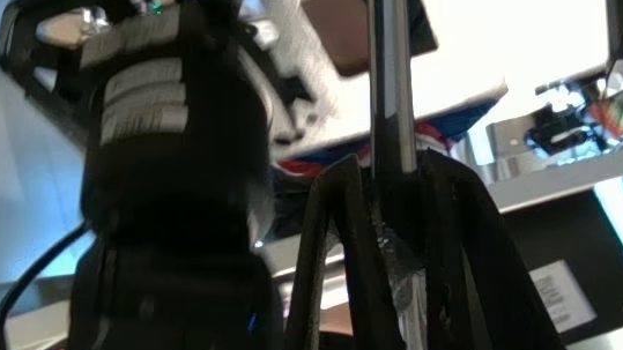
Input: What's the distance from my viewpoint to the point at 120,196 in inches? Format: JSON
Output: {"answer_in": 11.7}
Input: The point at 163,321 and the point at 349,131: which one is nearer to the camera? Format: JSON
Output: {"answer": "point at 163,321"}
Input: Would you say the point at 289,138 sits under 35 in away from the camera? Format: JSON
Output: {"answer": true}
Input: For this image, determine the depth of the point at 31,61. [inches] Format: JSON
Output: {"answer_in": 13.8}
